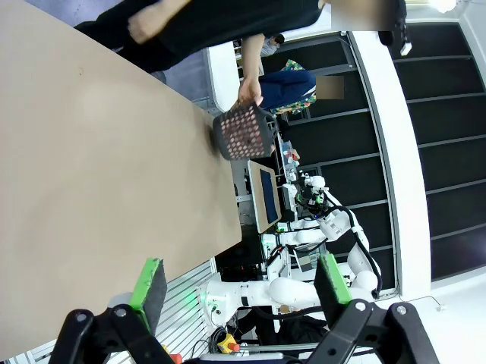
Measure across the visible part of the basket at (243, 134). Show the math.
Real size ≈ 21.5 cm
Opposite edges: (239, 104), (243, 159)
Size in the image = √((243 - 239)² + (159 - 104)²) = 55 px
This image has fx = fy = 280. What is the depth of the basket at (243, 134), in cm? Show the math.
Distance = focal length · real size / size in the image = 280 · 21.5 / 55 = 109.5 cm
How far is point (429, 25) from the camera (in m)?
3.85
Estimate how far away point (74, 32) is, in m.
0.45
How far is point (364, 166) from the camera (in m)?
4.63
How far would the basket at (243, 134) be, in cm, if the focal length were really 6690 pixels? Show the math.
Distance = focal length · real size / size in the image = 6690 · 21.5 / 55 = 2615.2 cm
